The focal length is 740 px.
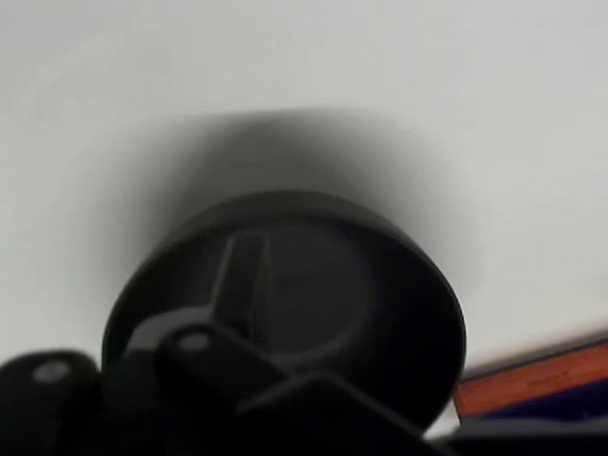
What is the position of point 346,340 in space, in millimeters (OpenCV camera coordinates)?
(25, 66, 430)

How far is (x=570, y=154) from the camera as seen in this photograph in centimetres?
38.1

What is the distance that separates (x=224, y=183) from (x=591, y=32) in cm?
20.1

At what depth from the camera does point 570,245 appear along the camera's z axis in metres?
0.40

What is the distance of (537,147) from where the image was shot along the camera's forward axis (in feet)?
1.25

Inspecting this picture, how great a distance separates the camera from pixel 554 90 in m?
0.37

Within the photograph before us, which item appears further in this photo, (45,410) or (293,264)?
(293,264)

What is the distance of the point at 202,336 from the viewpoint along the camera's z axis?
11.1 centimetres

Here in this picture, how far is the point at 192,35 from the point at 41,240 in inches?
5.50

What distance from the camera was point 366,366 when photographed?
1.407 feet

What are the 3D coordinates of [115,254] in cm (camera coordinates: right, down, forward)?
(-10.2, 1.5, 41.2)

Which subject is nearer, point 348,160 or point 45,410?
point 45,410

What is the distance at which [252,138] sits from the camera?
0.38 metres

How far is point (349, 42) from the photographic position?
36.3 cm

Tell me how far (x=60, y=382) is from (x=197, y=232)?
232 millimetres

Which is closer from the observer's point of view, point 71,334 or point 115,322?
point 115,322

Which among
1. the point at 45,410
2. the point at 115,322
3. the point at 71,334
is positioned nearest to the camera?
the point at 45,410

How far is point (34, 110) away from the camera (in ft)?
1.25

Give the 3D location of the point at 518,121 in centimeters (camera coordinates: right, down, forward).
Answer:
(11.1, -5.6, 37.5)

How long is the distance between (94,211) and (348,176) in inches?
5.32

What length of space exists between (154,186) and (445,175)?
15.4 centimetres

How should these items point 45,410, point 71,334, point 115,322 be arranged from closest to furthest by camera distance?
point 45,410 → point 115,322 → point 71,334

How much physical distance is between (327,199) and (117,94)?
11.8 centimetres
